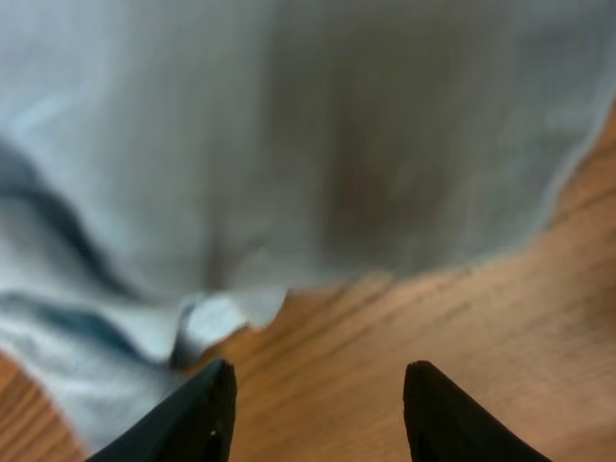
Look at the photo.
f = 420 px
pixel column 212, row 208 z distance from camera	11.7 cm
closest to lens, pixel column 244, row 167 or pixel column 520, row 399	pixel column 244, row 167
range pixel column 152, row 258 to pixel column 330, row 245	5.4 cm
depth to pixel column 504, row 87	9.1 cm
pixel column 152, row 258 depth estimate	12.6 cm
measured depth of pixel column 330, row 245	11.8 cm
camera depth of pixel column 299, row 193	11.0 cm
